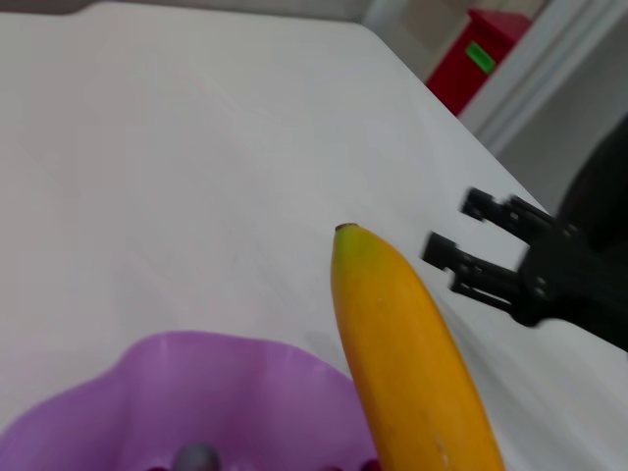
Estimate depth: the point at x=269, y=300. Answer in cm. 43.3 centimetres
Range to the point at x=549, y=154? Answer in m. 1.221 metres
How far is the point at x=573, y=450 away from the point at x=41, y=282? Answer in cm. 41.3 centimetres
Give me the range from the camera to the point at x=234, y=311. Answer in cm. 41.0 centimetres
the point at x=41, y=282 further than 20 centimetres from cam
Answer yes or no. yes
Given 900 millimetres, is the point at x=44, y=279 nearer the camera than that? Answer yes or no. yes
